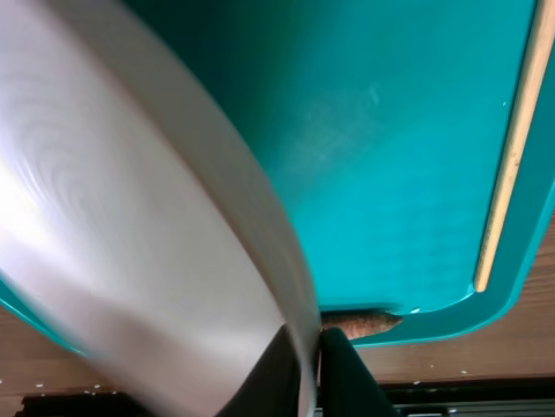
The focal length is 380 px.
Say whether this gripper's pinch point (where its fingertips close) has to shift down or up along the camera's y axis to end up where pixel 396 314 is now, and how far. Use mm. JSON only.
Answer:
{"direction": "down", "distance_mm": 39}

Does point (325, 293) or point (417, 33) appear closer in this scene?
point (417, 33)

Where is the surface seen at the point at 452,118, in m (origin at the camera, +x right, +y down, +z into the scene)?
(0.070, -0.036, 0.144)

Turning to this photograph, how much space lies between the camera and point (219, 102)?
0.148 metres

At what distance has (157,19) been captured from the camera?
12.7 centimetres

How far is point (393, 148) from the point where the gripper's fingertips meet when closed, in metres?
0.096

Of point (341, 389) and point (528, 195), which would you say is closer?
point (341, 389)

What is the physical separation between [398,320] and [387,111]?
6.02 inches

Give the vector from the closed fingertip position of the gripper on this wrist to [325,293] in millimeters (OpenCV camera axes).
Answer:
(23, 20, 144)

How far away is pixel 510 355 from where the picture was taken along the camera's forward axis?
0.297 m

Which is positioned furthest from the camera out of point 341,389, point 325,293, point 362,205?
point 325,293

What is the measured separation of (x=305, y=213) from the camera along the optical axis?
0.188 metres

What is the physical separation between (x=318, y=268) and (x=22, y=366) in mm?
294

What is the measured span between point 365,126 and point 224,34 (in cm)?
6.3

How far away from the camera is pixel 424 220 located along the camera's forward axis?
0.613ft

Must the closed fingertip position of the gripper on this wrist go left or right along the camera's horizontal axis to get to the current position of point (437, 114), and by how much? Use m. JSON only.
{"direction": "right", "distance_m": 0.056}

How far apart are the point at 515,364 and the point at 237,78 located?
0.336 meters

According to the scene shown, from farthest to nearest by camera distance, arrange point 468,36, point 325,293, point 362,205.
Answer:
point 325,293, point 362,205, point 468,36

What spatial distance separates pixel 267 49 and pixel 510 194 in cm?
12.9

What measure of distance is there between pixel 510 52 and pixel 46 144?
15.3 centimetres

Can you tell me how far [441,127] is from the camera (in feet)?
0.484

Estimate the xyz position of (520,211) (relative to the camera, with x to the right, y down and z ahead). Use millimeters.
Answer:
(117, 1, 170)

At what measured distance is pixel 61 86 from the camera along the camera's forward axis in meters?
0.106

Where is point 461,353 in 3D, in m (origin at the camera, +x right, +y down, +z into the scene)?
(0.153, 0.121, 0.297)

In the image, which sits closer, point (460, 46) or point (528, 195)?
point (460, 46)

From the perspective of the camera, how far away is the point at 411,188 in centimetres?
17.2

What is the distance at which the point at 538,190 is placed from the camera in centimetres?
15.7
